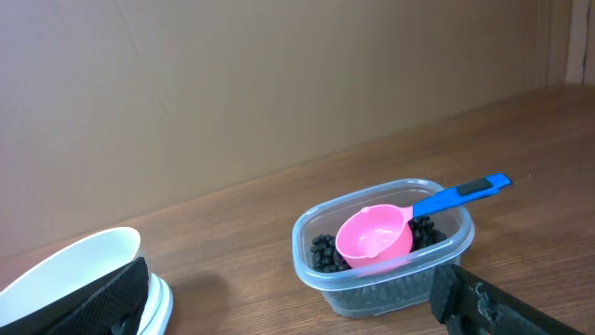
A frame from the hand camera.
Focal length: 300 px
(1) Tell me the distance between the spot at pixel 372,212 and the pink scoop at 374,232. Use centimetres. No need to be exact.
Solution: Roughly 2 centimetres.
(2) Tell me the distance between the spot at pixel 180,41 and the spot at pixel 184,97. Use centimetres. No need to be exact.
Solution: Roughly 10 centimetres.
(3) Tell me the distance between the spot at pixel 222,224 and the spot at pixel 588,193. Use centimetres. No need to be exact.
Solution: Roughly 49 centimetres.
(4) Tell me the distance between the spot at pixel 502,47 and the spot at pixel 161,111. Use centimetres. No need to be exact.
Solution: Roughly 66 centimetres.
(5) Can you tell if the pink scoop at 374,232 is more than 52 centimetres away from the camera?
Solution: No
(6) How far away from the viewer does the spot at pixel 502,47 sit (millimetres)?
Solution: Approximately 565 millimetres.
